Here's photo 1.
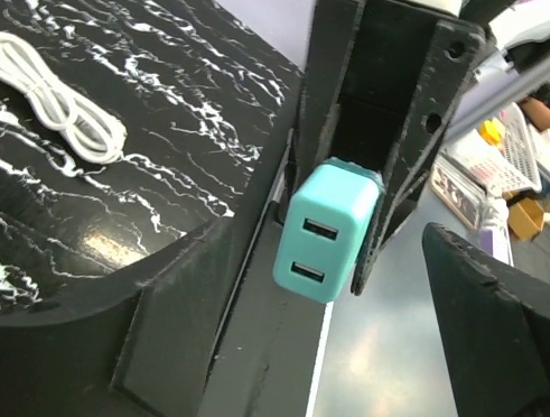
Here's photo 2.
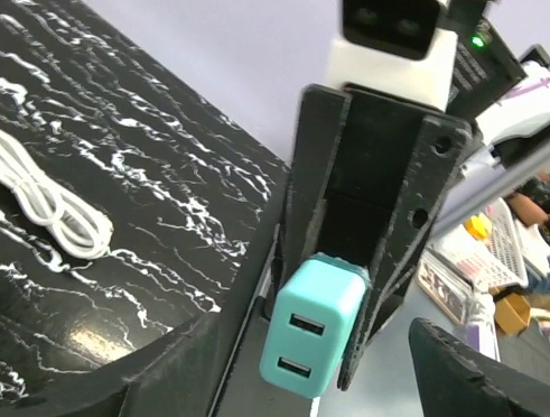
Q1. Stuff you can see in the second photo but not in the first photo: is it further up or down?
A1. up

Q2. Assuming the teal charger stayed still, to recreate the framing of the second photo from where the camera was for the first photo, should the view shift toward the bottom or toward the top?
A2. toward the top

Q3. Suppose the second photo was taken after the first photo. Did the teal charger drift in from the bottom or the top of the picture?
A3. the top

